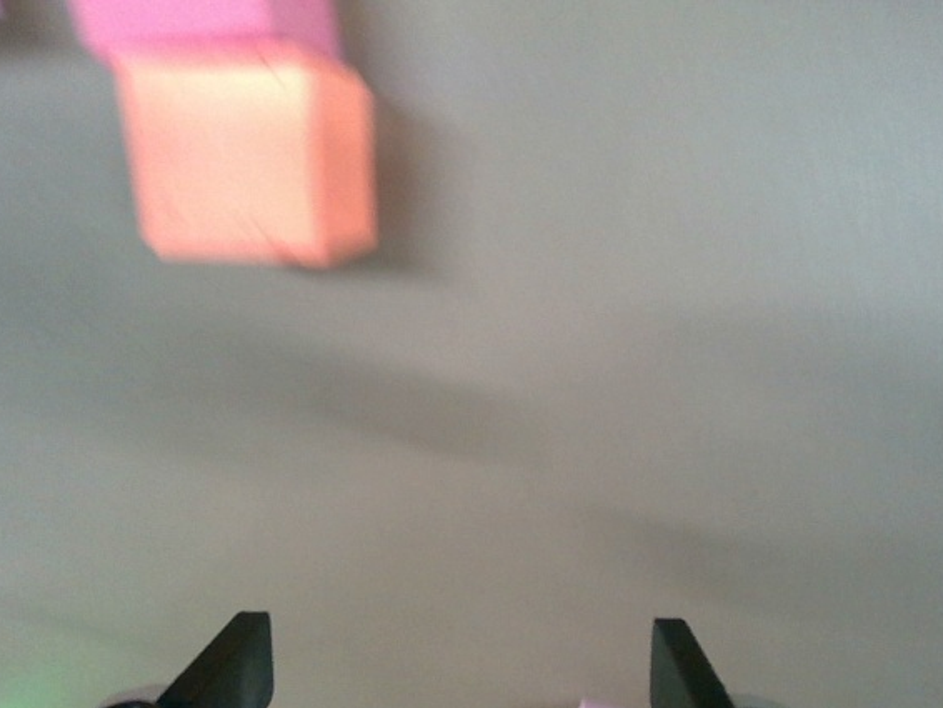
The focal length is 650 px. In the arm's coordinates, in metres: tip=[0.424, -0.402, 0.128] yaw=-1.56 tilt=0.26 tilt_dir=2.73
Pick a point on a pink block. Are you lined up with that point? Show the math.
Pink block: at (110, 25)
Spot straight below the gripper: (512, 447)
Offset right in the picture ≈ -0.113 m
Offset up in the picture ≈ 0.161 m
Picture right, in the arm's axes = (cos(yaw), sin(yaw)) = (cos(-1.56), sin(-1.56)) = (0.011, -1.000)
Picture up, in the arm's axes = (-sin(yaw), cos(yaw)) = (1.000, 0.011)
Move = offset right × picture right + offset up × picture up = -0.113 × (0.011, -1.000) + 0.161 × (1.000, 0.011) = (0.160, 0.115) m
Target = tip + move = (0.424, -0.402) + (0.160, 0.115) = (0.584, -0.287) m
Length of the move = √(0.160² + 0.115²) = 0.197 m
Lined up (within 0.02 m)? 0.197 ≥ 0.02, so no
